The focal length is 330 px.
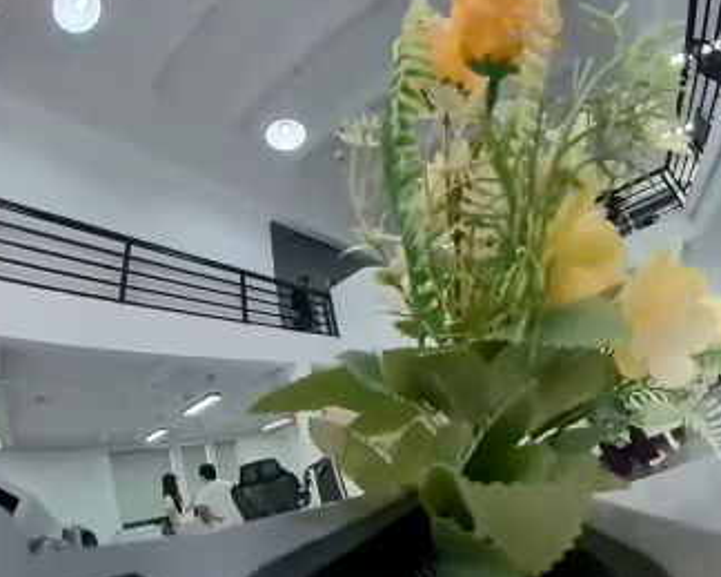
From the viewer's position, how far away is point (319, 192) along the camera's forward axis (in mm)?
5555

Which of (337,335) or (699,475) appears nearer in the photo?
(699,475)

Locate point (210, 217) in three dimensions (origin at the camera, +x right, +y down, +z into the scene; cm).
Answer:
(-197.6, -91.7, 449.0)

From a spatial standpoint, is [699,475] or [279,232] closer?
[699,475]

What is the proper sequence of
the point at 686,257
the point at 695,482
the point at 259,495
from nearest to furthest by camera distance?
the point at 695,482
the point at 259,495
the point at 686,257

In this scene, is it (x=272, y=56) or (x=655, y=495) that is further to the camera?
(x=272, y=56)

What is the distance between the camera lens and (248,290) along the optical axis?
4.334 meters

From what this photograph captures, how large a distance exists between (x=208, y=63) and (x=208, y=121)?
758 mm

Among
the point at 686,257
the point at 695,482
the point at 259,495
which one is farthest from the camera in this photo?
the point at 686,257

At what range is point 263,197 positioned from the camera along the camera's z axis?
17.355 ft

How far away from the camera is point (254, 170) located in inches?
196.76

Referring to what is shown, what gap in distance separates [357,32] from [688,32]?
3671 millimetres

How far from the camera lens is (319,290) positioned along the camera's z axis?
16.926 feet

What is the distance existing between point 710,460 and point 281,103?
5.074m

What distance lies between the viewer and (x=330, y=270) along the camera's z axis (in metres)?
5.575

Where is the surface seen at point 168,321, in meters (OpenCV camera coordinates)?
(-1.948, 0.305, 3.401)

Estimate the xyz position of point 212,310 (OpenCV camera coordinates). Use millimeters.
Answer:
(-1676, 232, 3897)

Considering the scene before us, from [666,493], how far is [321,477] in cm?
341.1

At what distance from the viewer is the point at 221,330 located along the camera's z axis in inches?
148.26

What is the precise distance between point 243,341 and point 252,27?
11.466 feet

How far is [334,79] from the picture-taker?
410.0cm

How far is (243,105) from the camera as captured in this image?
4.228m

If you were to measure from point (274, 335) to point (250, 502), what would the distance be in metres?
2.188
